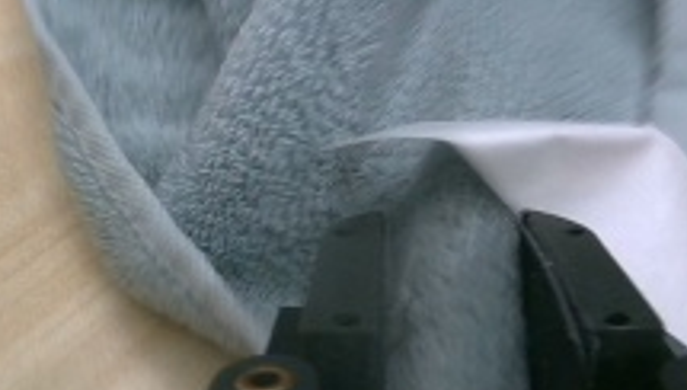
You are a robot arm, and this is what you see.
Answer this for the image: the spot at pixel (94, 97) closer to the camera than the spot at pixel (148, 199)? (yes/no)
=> no
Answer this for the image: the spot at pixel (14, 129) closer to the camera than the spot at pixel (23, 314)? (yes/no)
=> no
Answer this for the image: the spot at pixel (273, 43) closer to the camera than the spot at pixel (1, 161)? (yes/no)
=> yes
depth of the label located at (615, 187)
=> approximately 5.1 inches
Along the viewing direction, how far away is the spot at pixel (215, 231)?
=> approximately 4.4 inches
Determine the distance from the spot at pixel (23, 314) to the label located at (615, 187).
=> approximately 4.3 inches
